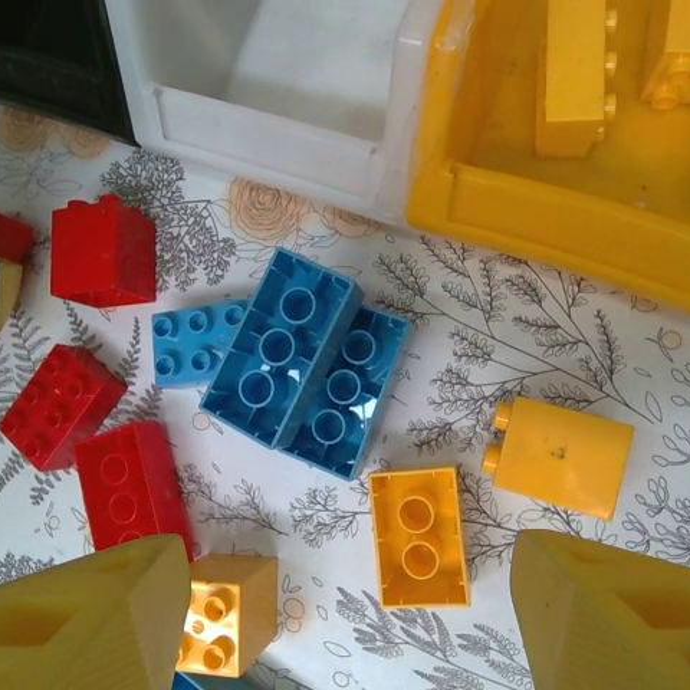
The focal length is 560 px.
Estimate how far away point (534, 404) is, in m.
0.187
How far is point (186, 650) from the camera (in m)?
0.194
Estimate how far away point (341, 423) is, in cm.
21.5
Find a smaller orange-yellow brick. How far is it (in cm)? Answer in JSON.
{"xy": [414, 503], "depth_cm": 20.3}
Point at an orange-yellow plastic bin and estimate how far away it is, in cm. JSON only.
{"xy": [679, 176], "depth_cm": 21.2}
